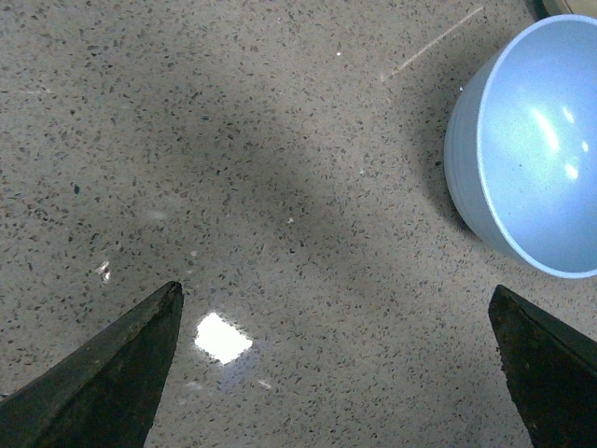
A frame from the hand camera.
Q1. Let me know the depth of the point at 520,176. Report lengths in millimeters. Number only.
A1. 249

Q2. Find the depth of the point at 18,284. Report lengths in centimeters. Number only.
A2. 16.1

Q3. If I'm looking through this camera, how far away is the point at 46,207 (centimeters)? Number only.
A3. 16.4

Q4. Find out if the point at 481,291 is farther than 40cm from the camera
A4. No.

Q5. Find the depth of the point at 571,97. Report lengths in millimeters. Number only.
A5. 231

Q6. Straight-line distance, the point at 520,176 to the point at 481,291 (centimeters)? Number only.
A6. 8.2

